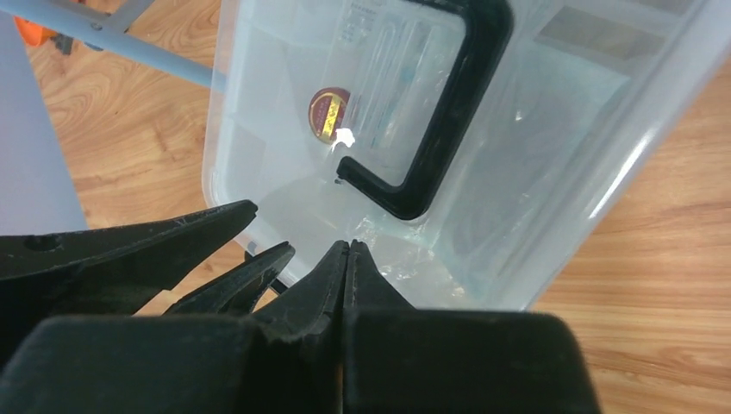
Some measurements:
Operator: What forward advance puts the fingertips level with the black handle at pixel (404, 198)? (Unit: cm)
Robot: 0.6 cm from the fingertips.
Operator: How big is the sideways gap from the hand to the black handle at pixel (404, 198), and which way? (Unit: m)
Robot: Something like 0.021 m right.
